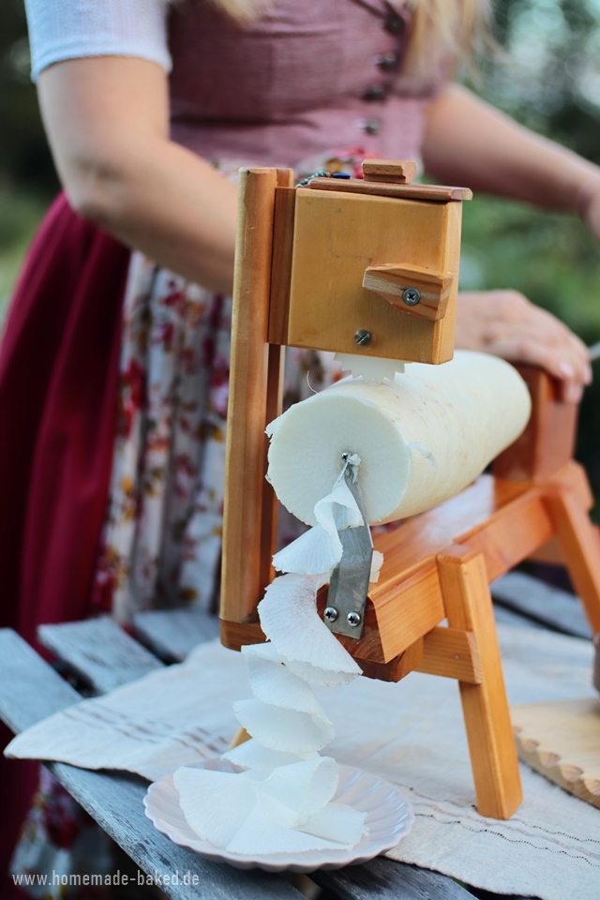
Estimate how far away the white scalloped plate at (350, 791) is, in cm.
57.8
